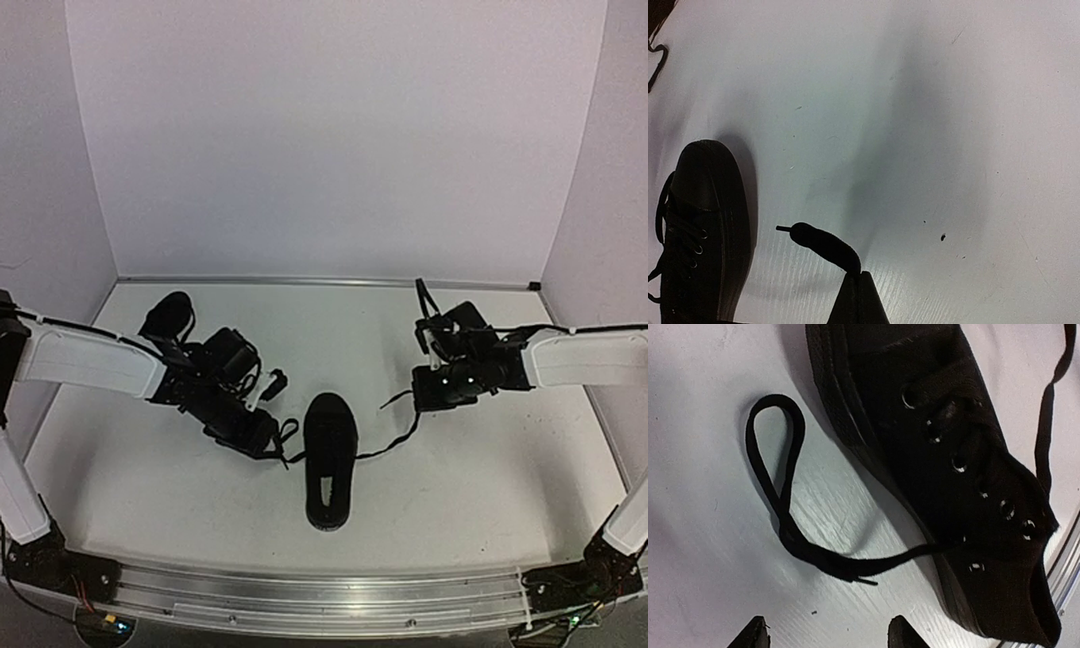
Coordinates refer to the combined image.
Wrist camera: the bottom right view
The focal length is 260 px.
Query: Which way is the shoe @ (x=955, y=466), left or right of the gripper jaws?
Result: right
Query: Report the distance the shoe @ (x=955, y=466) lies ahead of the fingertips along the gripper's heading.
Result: 2.9 cm
